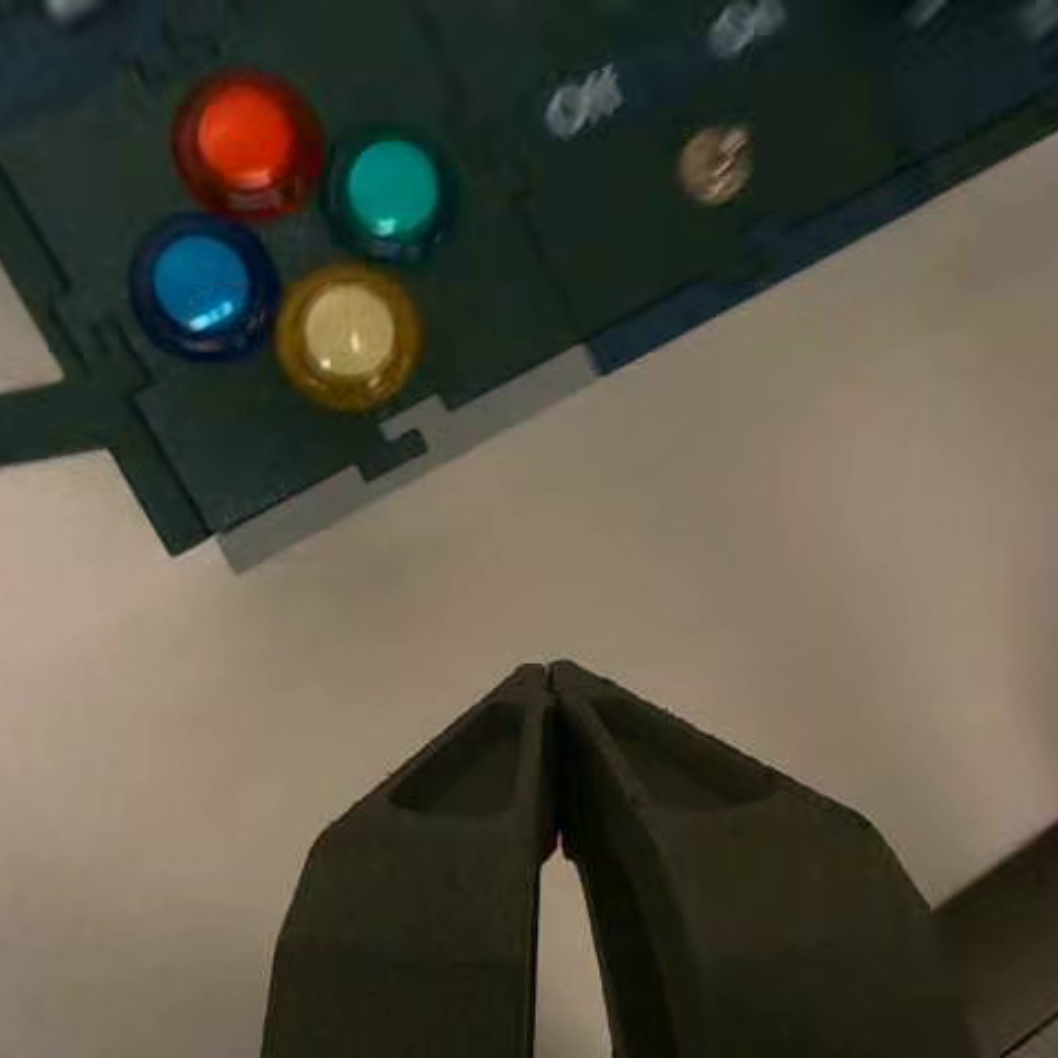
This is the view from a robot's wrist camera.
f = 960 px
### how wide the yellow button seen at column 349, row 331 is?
32 millimetres

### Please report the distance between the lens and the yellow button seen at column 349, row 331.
210 millimetres

